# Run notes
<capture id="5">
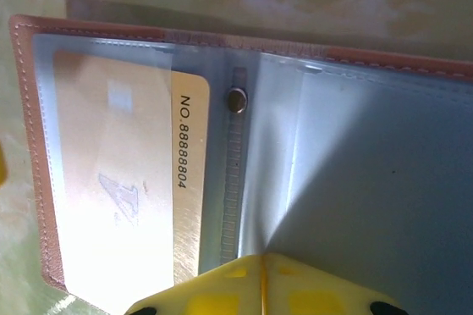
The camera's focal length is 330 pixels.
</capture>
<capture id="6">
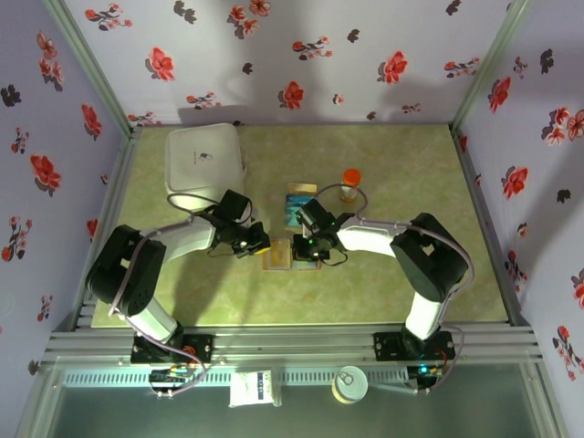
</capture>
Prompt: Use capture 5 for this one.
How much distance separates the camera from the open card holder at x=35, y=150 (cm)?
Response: 11.3

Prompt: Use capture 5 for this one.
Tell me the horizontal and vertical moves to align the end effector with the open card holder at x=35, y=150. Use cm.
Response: 7.9 to the left, 2.2 up

